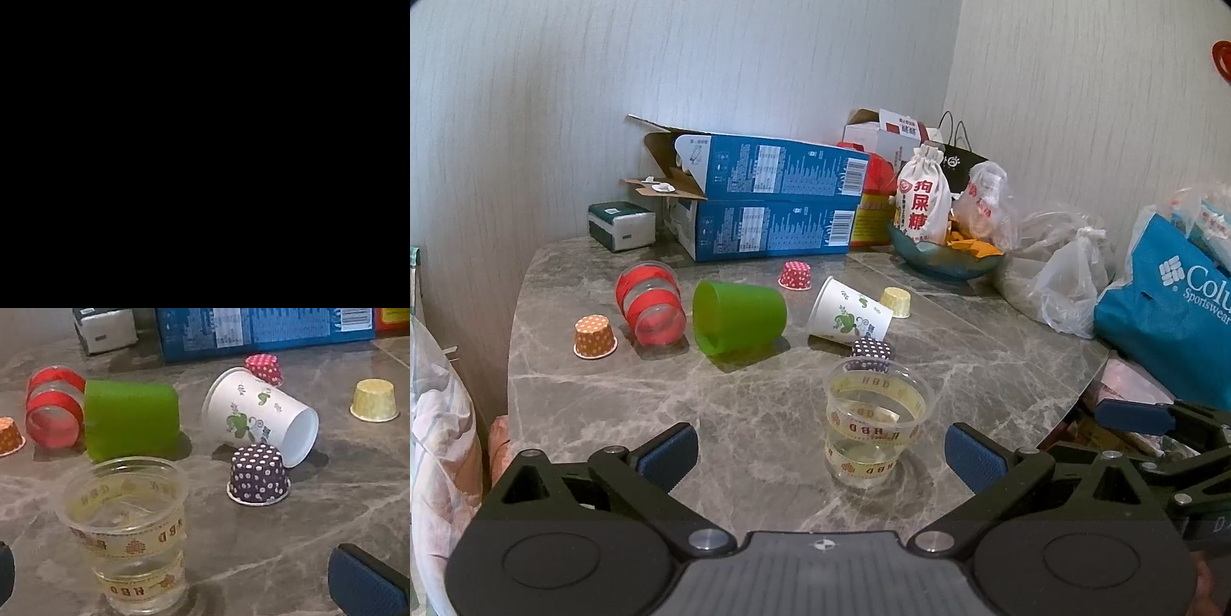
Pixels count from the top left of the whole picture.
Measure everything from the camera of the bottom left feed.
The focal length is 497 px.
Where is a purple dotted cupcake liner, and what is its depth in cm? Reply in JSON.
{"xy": [260, 475], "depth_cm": 35.4}
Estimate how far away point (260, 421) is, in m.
0.382
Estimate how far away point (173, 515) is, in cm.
25.0
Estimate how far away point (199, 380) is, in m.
0.605
